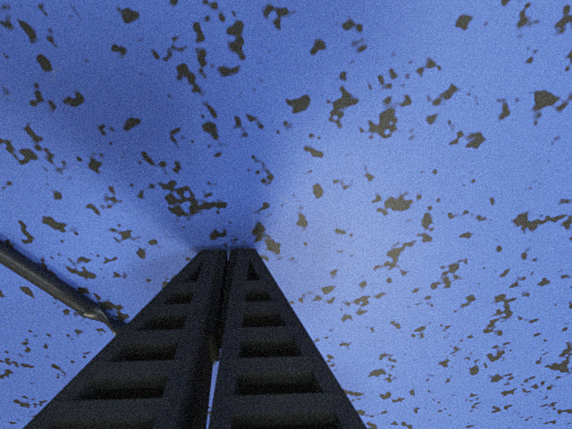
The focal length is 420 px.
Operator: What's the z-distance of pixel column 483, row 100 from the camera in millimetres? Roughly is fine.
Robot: 96
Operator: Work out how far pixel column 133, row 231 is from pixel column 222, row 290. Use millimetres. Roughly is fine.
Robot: 32
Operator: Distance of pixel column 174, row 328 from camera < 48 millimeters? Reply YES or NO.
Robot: NO
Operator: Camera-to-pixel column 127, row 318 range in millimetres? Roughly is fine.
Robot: 136
